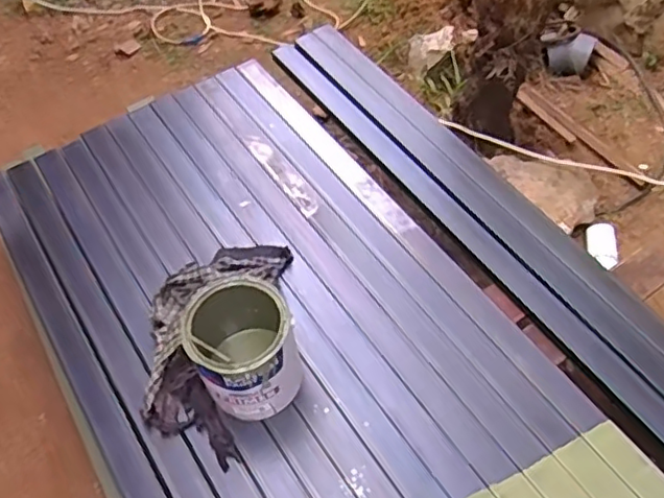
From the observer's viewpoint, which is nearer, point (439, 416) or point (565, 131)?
point (439, 416)

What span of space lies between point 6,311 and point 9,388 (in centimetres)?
22.0

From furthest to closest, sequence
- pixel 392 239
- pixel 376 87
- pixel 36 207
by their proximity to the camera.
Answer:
pixel 376 87 → pixel 36 207 → pixel 392 239

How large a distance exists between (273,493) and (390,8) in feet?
5.590

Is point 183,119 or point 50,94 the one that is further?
point 50,94

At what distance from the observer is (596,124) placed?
1.778m

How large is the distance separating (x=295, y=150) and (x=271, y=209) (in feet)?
0.593

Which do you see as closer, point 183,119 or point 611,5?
point 183,119

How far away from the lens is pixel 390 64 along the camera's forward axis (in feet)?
6.709

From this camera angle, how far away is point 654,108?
1795 millimetres

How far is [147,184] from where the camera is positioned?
1413 mm

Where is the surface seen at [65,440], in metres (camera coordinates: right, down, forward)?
(-0.572, 0.410, 1.363)

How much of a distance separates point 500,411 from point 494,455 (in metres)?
0.073

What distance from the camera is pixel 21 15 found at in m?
2.306

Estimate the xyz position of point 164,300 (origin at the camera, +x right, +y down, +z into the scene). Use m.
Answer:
(-0.316, 0.096, 1.195)

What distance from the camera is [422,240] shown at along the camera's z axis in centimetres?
126.2

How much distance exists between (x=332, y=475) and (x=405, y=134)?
914mm

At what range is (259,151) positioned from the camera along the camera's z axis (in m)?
1.435

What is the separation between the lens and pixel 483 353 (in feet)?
3.668

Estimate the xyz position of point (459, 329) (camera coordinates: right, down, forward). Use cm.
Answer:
(23.2, 14.6, 114.6)

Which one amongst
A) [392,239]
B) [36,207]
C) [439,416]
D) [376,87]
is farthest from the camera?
[376,87]

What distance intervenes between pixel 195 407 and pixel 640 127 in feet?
4.651

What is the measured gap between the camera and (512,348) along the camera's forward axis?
3.639ft
